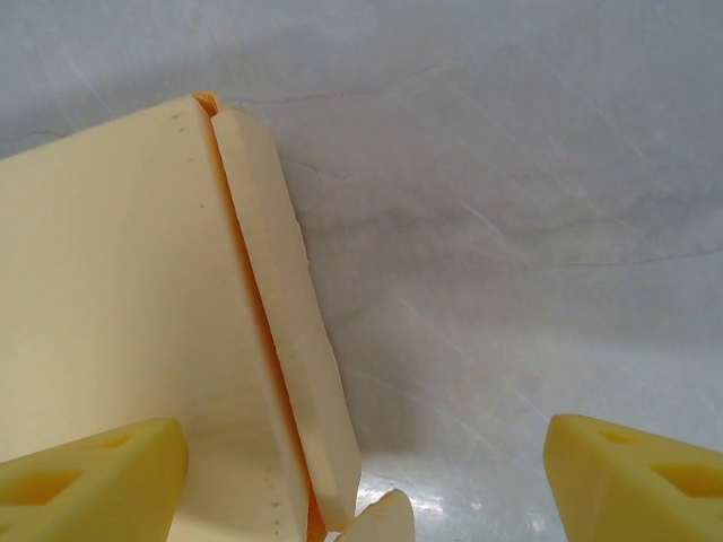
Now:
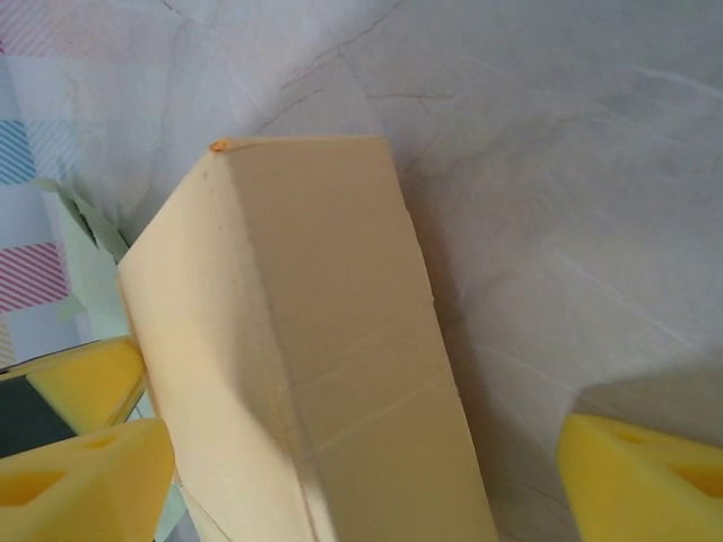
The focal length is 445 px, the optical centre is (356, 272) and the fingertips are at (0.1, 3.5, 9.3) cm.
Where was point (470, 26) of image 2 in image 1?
[368, 138]
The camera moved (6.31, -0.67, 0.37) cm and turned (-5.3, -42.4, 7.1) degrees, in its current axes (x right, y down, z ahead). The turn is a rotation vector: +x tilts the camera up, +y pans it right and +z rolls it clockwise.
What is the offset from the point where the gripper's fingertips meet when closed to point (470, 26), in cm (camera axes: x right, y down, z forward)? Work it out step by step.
Same point in image 1: (368, 138)
Lens distortion: small
With the camera's turn undone = (368, 138) rotated by (5.3, 42.4, -7.1) degrees = (762, 2)
Parallax in x = 762 - 470 = 292 px
Pixels from centre = 762 - 356 = 406 px
Depth = (focal length · move right - pixels from centre · move ahead) / parallax = (445 · 6.31 - 406 · 0.37) / 292 = (2807.95 - 150.22) / 292 = 2657.73 / 292 = 9.1 cm
Right of the camera = (x - centre x) · depth / focal length = (470 - 356) · 9.1 / 445 = 2.3 cm
Down from the camera = (y - centre y) · depth / focal length = (26 - 272) · 9.1 / 445 = -5.0 cm
From the fingertips = (right, down, depth) - fingertips = (2.3, -5.0, 9.1) - (0.1, 3.5, 9.3) = (2.2, -8.5, -0.2) cm
Between the fingers? no
